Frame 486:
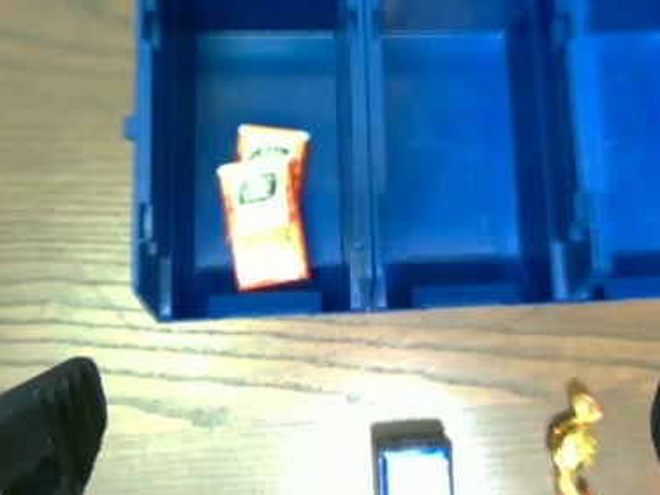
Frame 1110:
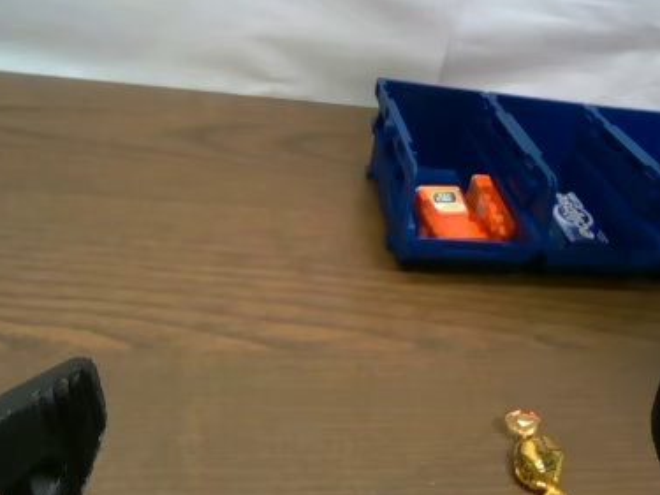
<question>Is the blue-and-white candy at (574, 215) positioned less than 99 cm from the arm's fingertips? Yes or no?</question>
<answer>yes</answer>
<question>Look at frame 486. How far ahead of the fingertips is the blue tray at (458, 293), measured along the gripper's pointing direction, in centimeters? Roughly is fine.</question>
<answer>17 cm</answer>
